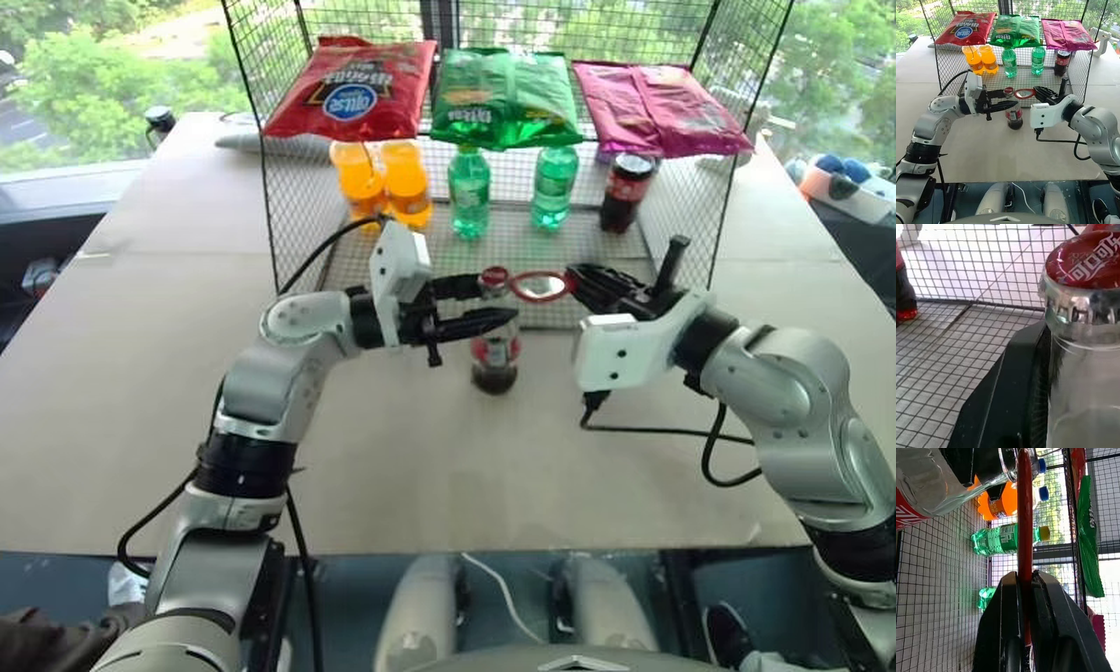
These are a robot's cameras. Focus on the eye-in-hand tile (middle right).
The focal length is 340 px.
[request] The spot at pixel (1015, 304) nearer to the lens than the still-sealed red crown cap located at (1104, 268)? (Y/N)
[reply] N
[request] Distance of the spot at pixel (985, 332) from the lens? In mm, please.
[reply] The camera is 369 mm from the spot at pixel (985, 332).
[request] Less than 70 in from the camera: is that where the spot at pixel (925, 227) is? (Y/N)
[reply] Y
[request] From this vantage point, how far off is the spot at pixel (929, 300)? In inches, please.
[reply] Approximately 17.6 in.
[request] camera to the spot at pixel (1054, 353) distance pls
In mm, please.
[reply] Somewhere near 85 mm.
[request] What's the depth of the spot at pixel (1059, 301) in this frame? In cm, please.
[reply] It's roughly 7.4 cm from the lens.
